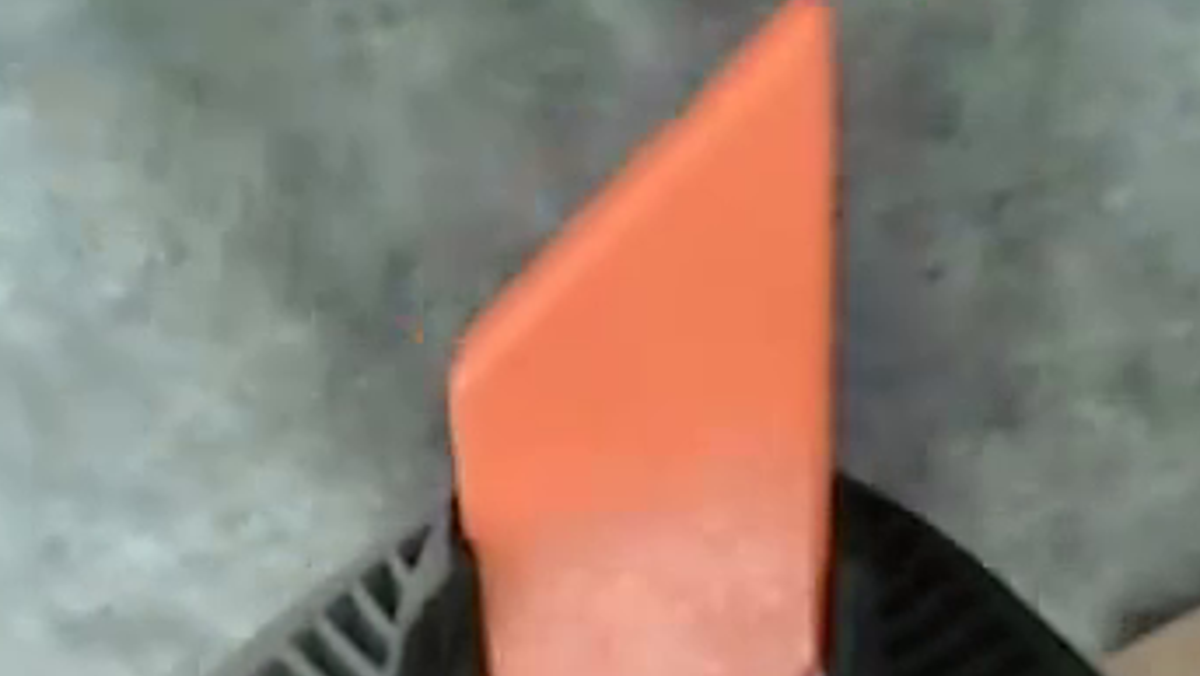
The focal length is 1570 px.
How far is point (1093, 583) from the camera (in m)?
0.130
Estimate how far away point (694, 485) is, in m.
0.112
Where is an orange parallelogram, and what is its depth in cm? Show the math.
Position in the image: (645, 422)
Opposite edges: (455, 449), (829, 453)
Span in pixels = √((829 − 455)² + (453 − 449)²) = 374 px
True span ≈ 2.7 cm
Depth = focal length × true span / span in pixels = 1570 × 2.7 / 374 = 11.3 cm
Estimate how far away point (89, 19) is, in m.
0.107
